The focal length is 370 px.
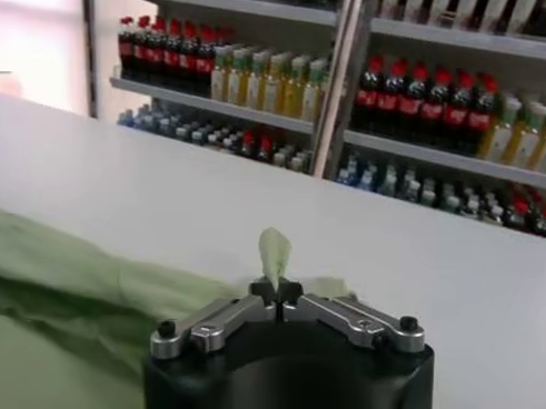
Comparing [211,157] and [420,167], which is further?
[420,167]

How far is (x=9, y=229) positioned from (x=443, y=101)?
1.190 m

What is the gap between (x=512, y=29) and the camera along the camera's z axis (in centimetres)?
106.2

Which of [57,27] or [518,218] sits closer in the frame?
[518,218]

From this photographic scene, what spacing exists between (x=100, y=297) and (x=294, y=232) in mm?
236

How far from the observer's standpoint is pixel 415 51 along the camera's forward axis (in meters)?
1.362

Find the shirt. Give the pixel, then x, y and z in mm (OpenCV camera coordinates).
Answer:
(29, 272), at (-206, 58, 305)

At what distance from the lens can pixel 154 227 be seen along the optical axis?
419mm

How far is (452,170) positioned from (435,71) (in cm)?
39.4

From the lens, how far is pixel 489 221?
1210mm

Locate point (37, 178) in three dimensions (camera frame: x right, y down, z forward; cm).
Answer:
(-31.4, -3.5, 48.3)

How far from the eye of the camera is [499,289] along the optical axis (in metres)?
0.422

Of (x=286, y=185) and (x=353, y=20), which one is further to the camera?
(x=353, y=20)

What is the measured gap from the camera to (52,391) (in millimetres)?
234

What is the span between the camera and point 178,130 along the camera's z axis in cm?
148.7

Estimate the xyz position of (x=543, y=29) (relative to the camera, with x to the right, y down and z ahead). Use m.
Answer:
(0.764, -0.495, 1.054)

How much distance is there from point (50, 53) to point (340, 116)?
6.760 feet

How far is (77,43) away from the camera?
221.0 centimetres
